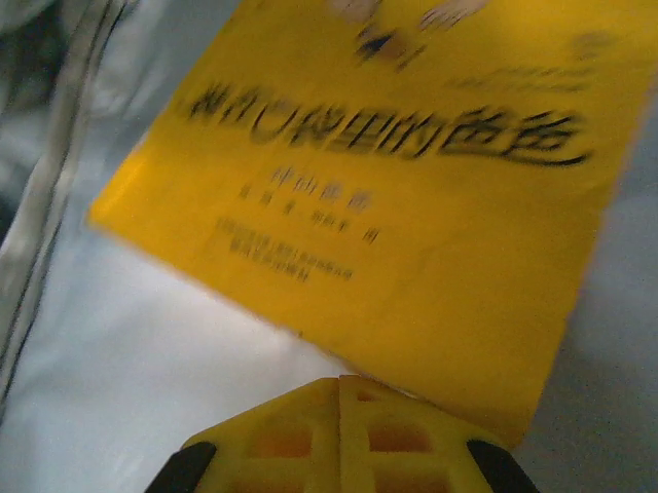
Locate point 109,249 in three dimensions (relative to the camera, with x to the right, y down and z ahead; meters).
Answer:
(-0.081, -0.001, 0.148)

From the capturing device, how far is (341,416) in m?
0.071

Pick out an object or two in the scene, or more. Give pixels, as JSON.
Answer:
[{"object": "book", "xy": [411, 205]}]

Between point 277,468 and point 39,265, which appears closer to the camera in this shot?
point 277,468

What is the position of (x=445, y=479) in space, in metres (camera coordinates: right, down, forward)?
(0.017, 0.032, 0.057)

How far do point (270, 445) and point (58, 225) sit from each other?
12.8 cm

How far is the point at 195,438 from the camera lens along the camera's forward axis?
6.7cm

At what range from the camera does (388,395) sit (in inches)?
3.10

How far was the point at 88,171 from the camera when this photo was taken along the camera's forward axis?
15.6cm

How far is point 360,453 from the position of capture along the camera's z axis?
2.39 inches

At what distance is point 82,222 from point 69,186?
1.7 centimetres

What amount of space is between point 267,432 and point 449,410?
34 mm

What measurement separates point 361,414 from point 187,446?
0.029 m

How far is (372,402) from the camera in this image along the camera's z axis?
0.254 feet

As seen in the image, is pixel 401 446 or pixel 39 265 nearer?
pixel 401 446

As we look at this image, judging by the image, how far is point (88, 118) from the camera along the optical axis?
16.4 centimetres

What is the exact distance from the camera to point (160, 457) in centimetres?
11.9
